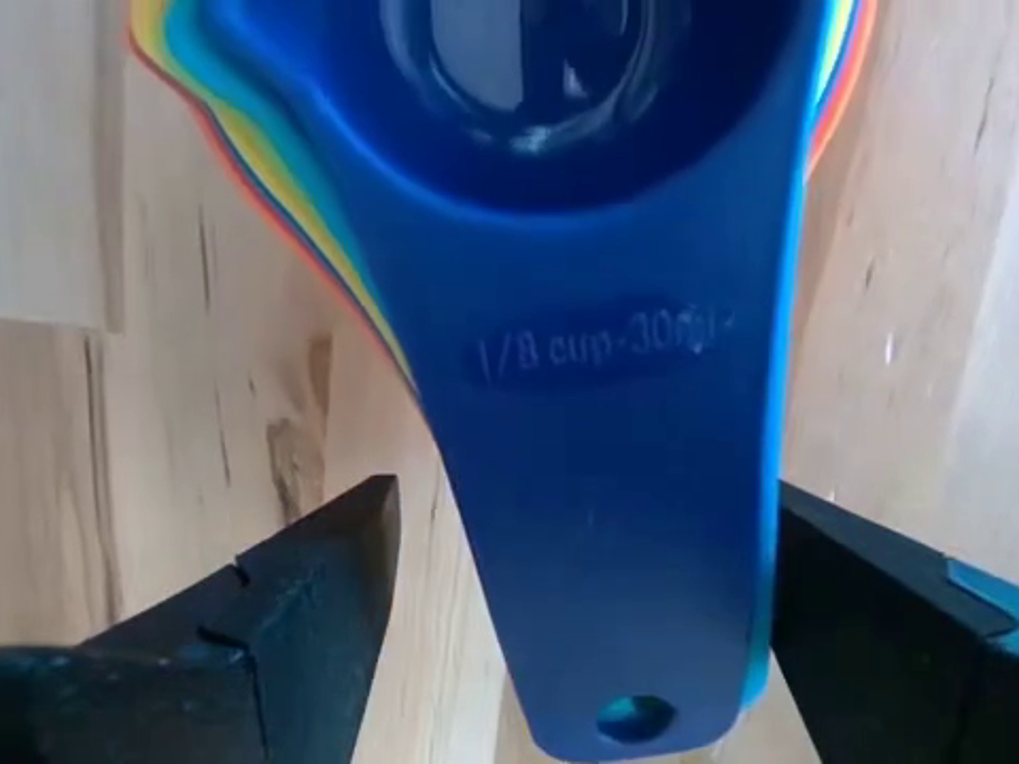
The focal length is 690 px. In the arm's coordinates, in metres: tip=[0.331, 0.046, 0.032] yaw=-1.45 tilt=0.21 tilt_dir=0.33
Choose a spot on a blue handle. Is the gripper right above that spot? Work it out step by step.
Blue handle: pixel (616, 529)
Where the gripper would land: (577, 501)
Offset right in the picture ≈ 0.004 m
Offset up in the picture ≈ 0.006 m, after correcting for the viewing angle (in raw pixels, the point is below the landing spot)
Picture right, in the arm's axes = (cos(yaw), sin(yaw)) = (cos(-1.45), sin(-1.45)) = (0.121, -0.993)
Picture up, in the arm's axes = (-sin(yaw), cos(yaw)) = (0.993, 0.121)
Move = offset right × picture right + offset up × picture up = 0.004 × (0.121, -0.993) + 0.006 × (0.993, 0.121) = (0.006, -0.003) m
New position = tip + move = (0.331, 0.046) + (0.006, -0.003) = (0.337, 0.043) m
Distance to move = √(0.006² + (-0.003)²) = 0.007 m
Lined up (within 0.02 m)? 0.007 < 0.02, so yes
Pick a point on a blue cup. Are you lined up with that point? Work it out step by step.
Blue cup: pixel (601, 128)
Where the gripper would land: (577, 501)
Offset right in the picture ≈ 0.000 m
Offset up in the picture ≈ 0.050 m
Picture right, in the arm's axes = (cos(yaw), sin(yaw)) = (cos(-1.45), sin(-1.45)) = (0.121, -0.993)
Picture up, in the arm's axes = (-sin(yaw), cos(yaw)) = (0.993, 0.121)
Move = offset right × picture right + offset up × picture up = 0.000 × (0.121, -0.993) + 0.050 × (0.993, 0.121) = (0.050, 0.006) m
New position = tip + move = (0.331, 0.046) + (0.050, 0.006) = (0.381, 0.052) m
Distance to move = √(0.050² + 0.006²) = 0.050 m
Lined up (within 0.02 m)? 0.050 ≥ 0.02, so no
